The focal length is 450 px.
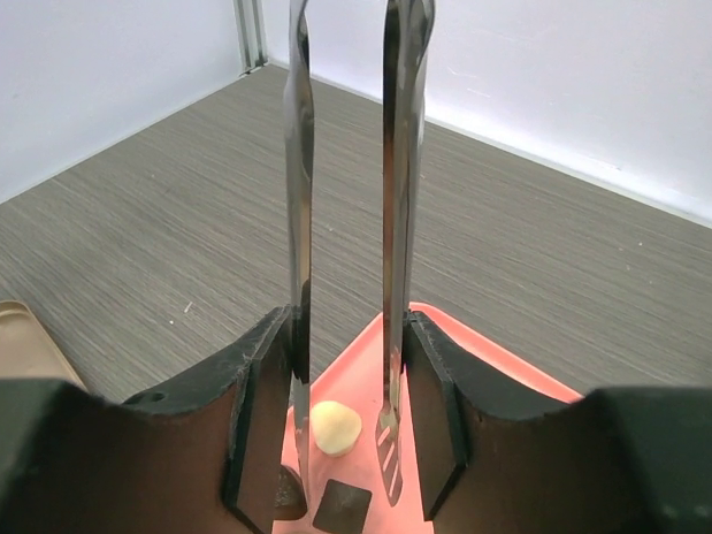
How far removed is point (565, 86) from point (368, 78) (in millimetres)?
256

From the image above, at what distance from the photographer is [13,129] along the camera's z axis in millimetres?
478

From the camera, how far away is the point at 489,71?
1.685 feet

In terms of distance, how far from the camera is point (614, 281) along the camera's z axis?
15.45 inches

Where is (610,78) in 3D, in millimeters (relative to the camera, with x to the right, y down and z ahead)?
(255, -189, 447)

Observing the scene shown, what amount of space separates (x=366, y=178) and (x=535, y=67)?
0.219 meters

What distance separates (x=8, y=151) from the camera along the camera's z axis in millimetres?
483

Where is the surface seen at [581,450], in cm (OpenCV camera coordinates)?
(2.1, 1.7, 4.1)

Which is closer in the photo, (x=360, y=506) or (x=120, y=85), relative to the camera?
(x=360, y=506)

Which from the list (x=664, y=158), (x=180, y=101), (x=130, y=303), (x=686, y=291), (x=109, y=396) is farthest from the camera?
(x=180, y=101)

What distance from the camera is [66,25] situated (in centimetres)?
47.5

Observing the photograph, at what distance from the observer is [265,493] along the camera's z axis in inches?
4.11

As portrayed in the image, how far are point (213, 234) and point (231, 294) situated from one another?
0.075m

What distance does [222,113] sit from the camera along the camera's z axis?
55.6 cm

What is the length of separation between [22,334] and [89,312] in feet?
0.154

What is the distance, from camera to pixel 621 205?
0.461 metres

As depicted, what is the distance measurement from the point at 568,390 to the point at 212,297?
0.907 feet

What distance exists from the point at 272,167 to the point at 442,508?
439 millimetres

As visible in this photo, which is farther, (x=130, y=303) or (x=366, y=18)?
(x=366, y=18)

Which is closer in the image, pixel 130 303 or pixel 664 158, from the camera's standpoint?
pixel 130 303

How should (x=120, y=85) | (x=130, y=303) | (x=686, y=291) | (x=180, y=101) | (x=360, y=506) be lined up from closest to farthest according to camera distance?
(x=360, y=506) → (x=130, y=303) → (x=686, y=291) → (x=120, y=85) → (x=180, y=101)

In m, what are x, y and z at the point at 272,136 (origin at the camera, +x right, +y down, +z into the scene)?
(-0.098, -0.152, 0.526)

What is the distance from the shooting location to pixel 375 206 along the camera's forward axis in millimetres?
448
